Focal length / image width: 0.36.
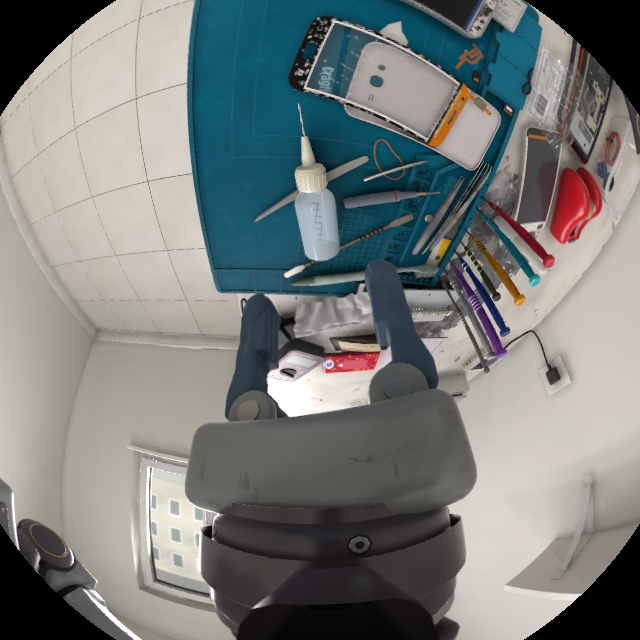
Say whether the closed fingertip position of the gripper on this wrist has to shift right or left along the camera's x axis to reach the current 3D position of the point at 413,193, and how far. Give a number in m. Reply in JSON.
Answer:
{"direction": "right", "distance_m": 0.090}

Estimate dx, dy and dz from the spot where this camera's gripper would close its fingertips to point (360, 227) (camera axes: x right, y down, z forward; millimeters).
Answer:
(43, -83, 102)

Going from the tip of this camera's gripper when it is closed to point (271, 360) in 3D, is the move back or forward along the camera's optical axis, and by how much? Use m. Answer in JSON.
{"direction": "back", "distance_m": 0.023}

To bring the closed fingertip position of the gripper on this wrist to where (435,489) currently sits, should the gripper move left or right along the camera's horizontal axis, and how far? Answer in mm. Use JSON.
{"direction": "right", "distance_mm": 21}

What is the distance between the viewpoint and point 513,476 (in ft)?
1.36

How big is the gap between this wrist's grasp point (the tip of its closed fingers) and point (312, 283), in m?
0.15

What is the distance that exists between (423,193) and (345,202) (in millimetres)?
79

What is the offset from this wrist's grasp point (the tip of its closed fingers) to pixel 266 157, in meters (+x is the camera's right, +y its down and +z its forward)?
(-0.046, -0.126, 0.037)

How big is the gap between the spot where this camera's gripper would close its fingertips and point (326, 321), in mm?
199

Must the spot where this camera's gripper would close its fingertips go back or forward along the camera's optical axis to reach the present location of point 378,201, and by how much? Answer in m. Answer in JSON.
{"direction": "forward", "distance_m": 0.068}

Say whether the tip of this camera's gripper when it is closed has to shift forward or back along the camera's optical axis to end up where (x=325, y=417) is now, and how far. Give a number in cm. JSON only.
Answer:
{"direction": "back", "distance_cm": 7.4}

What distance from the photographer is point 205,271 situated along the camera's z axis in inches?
45.94

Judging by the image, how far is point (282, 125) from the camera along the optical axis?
0.449 ft

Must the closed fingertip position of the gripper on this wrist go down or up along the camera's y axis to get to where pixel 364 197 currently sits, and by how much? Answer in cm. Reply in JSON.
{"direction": "up", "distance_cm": 10.0}

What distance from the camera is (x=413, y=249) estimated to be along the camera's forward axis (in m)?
0.25

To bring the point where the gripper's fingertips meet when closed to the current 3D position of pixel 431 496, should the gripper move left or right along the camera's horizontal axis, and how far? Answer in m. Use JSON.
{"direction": "right", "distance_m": 0.021}

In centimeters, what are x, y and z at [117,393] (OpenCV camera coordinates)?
(-161.5, 58.6, 124.9)

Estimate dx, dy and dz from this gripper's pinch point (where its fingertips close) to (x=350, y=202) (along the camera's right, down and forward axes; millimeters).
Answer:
(29, -95, 70)
